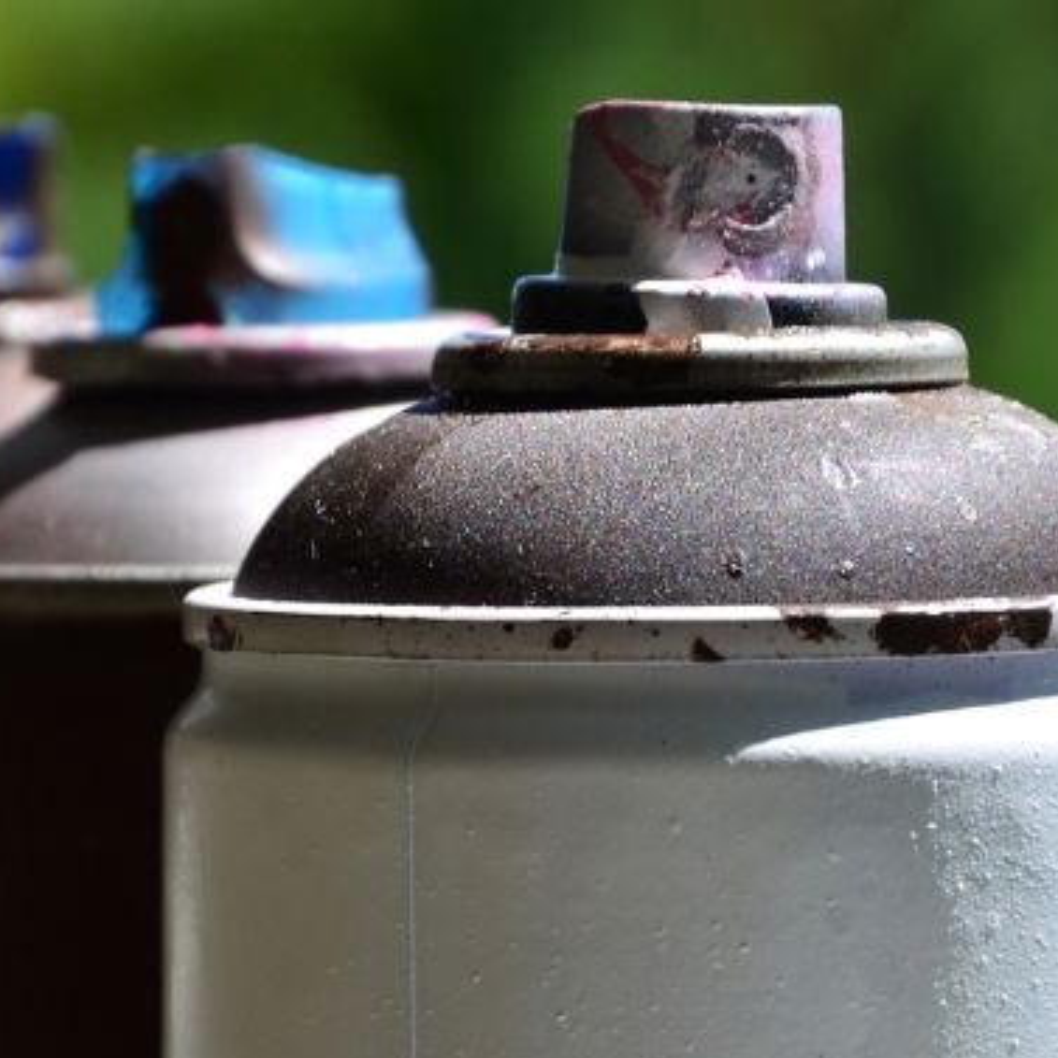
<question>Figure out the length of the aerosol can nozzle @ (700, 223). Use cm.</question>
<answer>Best guess, 2.0 centimeters.</answer>
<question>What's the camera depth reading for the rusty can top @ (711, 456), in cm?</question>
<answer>About 36.5 centimeters from the camera.</answer>
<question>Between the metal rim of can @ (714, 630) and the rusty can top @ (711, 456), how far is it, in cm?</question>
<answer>Straight line: 1.5 centimeters.</answer>
